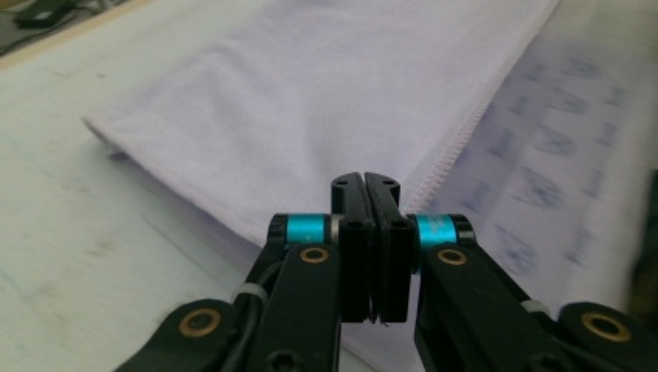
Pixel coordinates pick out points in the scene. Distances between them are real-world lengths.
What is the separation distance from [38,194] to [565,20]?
491mm

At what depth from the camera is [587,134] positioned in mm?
245

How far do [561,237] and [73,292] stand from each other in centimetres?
27.9

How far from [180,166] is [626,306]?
270 millimetres

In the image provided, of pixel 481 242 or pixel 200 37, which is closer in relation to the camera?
pixel 481 242

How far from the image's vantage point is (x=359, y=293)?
0.273 feet

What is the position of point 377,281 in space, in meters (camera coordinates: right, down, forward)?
(0.012, 0.024, 0.085)

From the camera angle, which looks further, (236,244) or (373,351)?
(236,244)

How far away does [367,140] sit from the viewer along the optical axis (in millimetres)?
235

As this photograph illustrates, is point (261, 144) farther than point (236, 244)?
Yes

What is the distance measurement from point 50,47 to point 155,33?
0.356 feet

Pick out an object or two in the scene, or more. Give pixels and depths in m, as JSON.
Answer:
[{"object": "folded towel", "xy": [311, 99], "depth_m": 0.268}]

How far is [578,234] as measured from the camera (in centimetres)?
19.6

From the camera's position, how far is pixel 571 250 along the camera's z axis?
0.625ft

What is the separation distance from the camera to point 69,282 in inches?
7.46

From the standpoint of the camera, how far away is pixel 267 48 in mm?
314

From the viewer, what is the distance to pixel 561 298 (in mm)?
175

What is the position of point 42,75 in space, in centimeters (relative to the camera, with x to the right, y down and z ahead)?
(-27.4, -10.6, 31.9)
